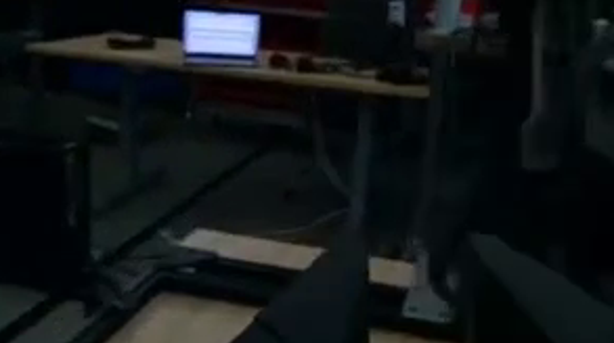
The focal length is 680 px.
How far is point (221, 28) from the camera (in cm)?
290.2
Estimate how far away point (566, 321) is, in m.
0.074
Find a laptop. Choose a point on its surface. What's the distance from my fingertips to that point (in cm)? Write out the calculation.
Where the fingertips would meet: at (413, 266), depth ≈ 11.0 cm
Laptop: at (223, 34), depth ≈ 290.8 cm
Forward = object depth - fingertip depth = 290.8 - 11.0 = 279.8 cm
Right of the fingertips ≈ -55.4 cm
Down from the fingertips ≈ -50.8 cm
Total distance = √(forward² + right² + down²) = √(279.8² + (-55.4)² + (-50.8)²) = 289.7 cm
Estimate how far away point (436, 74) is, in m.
2.618
